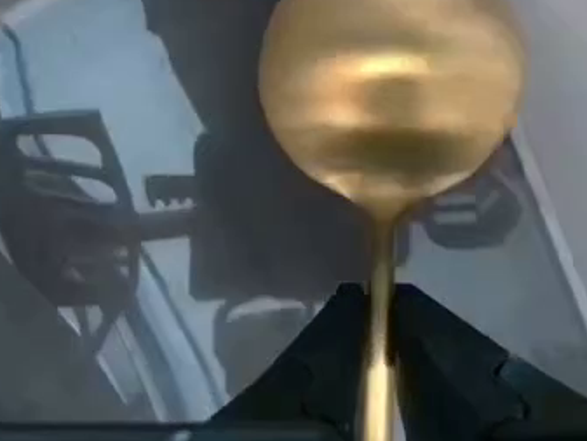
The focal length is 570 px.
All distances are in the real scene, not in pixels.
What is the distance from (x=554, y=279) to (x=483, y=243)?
0.065 feet

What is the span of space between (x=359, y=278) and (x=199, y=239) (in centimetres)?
3.4

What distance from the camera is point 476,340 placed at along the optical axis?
0.08 meters

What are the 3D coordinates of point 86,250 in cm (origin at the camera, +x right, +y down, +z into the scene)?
(-4.1, 0.6, 11.5)

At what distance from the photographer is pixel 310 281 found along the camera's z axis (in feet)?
0.39

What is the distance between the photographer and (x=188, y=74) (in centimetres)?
10.6

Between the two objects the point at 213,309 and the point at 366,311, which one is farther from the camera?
the point at 213,309

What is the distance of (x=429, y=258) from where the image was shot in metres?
0.12

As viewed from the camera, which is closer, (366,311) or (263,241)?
(366,311)

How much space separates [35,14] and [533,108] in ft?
0.31

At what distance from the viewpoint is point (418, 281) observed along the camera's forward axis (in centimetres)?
12.1

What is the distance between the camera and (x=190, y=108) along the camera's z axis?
108 millimetres

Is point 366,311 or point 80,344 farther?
point 80,344

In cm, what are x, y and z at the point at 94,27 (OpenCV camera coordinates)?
(-3.5, -3.4, 10.3)

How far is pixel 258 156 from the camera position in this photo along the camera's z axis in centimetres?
11.1

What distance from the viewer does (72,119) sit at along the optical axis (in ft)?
0.35

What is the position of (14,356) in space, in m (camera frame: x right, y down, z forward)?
(-0.057, 0.028, 0.122)

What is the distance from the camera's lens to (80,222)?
11.3cm

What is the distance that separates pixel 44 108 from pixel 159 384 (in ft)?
0.20
